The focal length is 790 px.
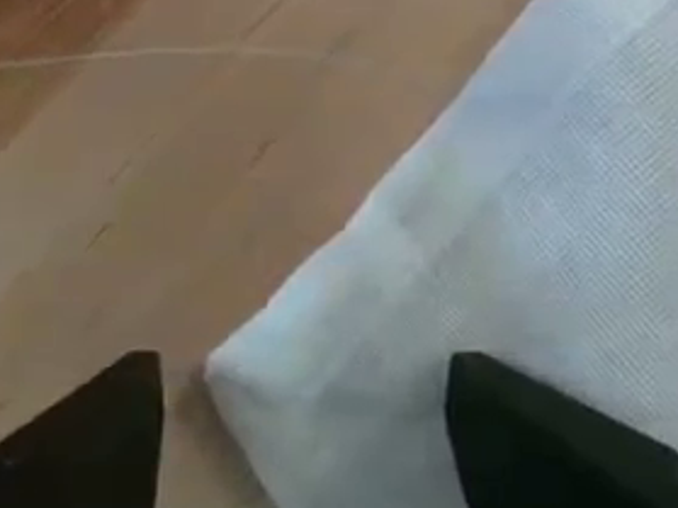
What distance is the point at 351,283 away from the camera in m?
0.115

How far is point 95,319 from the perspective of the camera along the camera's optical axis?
113 mm

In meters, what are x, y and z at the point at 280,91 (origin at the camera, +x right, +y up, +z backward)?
(-0.009, 0.024, -0.115)

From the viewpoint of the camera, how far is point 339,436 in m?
0.115

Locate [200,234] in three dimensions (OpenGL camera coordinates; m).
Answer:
(-0.021, 0.003, -0.114)

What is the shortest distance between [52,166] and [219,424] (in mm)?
46

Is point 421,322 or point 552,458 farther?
point 421,322

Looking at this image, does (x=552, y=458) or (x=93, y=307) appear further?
(x=93, y=307)

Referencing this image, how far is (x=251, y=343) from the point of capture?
0.113 meters

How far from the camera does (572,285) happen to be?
116 millimetres

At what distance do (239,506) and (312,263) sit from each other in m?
0.037

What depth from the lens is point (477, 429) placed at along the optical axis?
9.8 cm

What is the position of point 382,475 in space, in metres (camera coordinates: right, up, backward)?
(0.006, -0.032, -0.115)

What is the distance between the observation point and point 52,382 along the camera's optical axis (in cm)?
11.3

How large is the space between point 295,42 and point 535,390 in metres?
0.058

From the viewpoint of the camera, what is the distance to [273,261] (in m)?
0.114

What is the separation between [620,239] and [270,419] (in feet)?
0.183

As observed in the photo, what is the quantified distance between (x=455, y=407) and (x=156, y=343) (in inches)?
1.70

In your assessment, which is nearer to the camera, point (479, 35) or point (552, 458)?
point (552, 458)

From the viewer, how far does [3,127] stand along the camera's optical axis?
11.3 cm

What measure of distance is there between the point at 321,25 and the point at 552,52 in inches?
1.30
